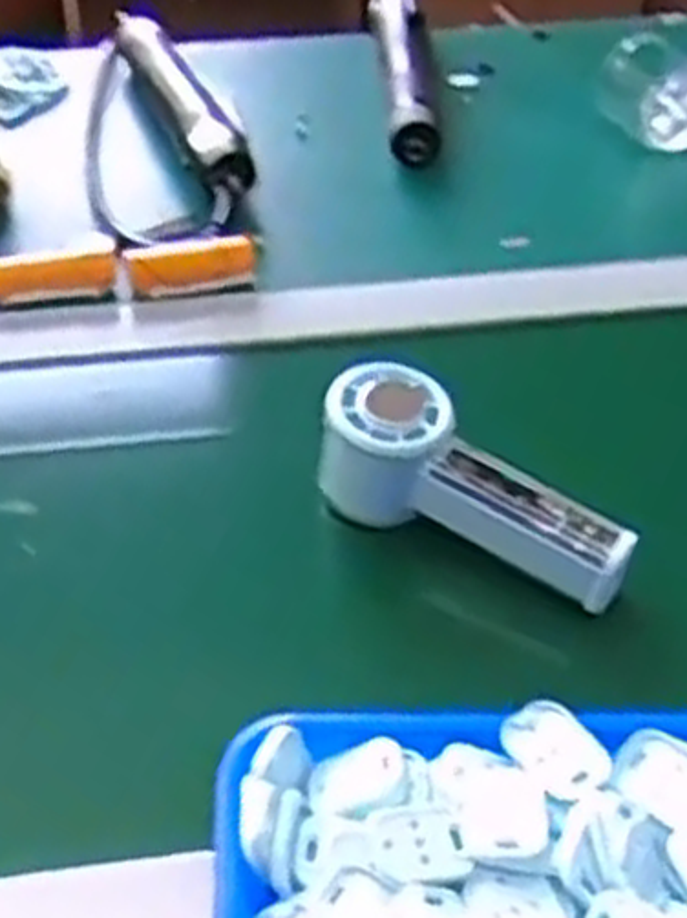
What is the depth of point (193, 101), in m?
0.891
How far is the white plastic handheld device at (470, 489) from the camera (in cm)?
66.6
